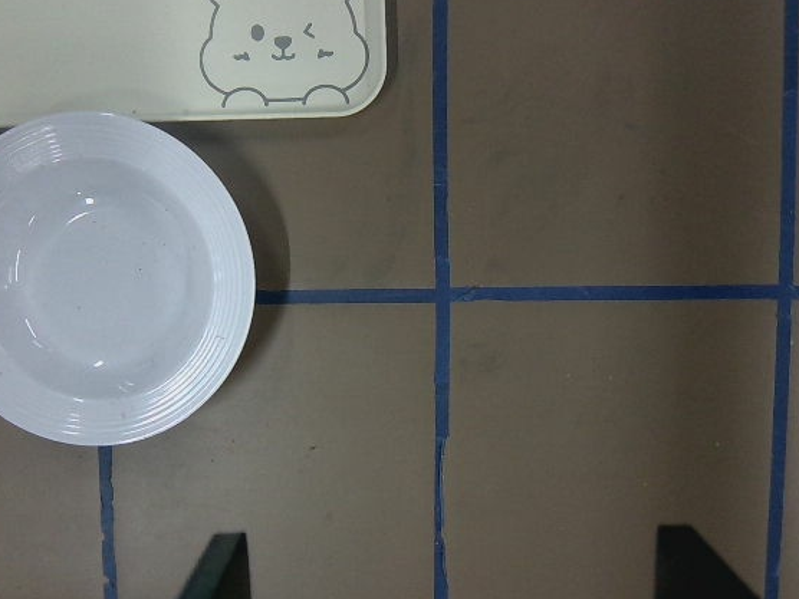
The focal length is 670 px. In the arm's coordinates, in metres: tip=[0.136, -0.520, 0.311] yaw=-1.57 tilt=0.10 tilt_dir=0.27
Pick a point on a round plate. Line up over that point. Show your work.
Round plate: pixel (97, 263)
Where the gripper would land: (429, 377)
Gap right in the image ≈ -0.233 m
Gap up in the image ≈ 0.088 m
Image right, in the arm's axes = (cos(yaw), sin(yaw)) = (cos(-1.57), sin(-1.57)) = (0.001, -1.000)
Image up, in the arm's axes = (-sin(yaw), cos(yaw)) = (1.000, 0.001)
Move = gap right * image right + gap up * image up = -0.233 * (0.001, -1.000) + 0.088 * (1.000, 0.001) = (0.088, 0.233) m
New position = tip + move = (0.136, -0.520) + (0.088, 0.233) = (0.224, -0.287) m
Distance to move = sqrt(0.088^2 + 0.233^2) = 0.249 m
Lined up to begin with (within 0.02 m)? 0.249 >= 0.02, so no
